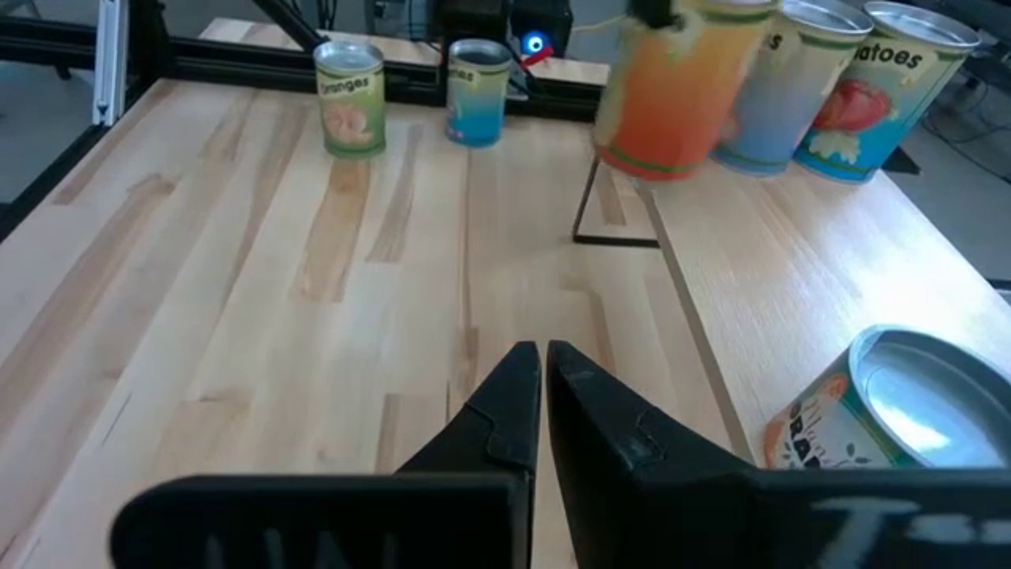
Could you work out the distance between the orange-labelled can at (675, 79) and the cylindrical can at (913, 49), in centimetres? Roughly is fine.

18 centimetres

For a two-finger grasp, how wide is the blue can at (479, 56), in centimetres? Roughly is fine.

6 centimetres

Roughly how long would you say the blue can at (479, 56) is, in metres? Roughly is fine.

0.11 metres

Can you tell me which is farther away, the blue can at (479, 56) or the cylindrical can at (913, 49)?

the blue can

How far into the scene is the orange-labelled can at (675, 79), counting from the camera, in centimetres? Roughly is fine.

24 centimetres

